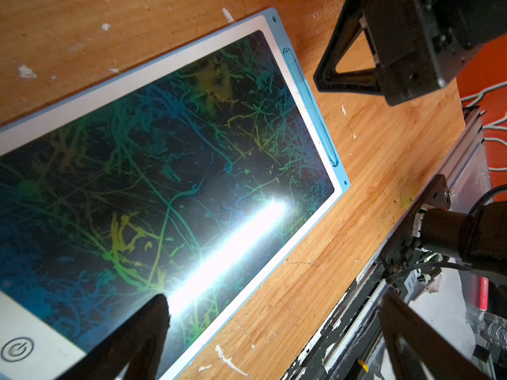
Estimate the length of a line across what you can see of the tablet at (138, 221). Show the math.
Physical size: about 19.7 cm
Edges: (81, 92), (197, 353)
Size in the image = sqrt((197 - 81)^2 + (353 - 92)^2) = 286 px
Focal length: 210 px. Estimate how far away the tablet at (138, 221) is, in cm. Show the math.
Depth = focal length * physical size / size in the image = 210 * 19.7 / 286 = 14.5 cm
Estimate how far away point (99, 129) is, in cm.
13.6
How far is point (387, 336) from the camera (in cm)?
8.9
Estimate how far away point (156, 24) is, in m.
0.150
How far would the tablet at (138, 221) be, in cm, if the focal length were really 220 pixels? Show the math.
Depth = focal length * physical size / size in the image = 220 * 19.7 / 286 = 15.2 cm
